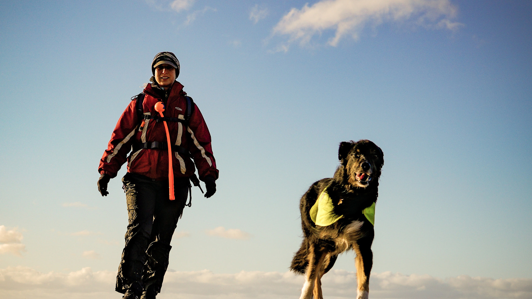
In the real world, how wide is the red jacket?
1) 0.62 meters
2) 0.30 meters
1)

how far away is the black cargo trousers from the camera in this shot
1) 2.76 meters
2) 4.60 meters
3) 1.65 meters
4) 7.68 meters
2)

What would the orange ball thrower measure tip to tip?
1) 0.06 meters
2) 0.59 meters
3) 0.28 meters
4) 0.13 meters
2)

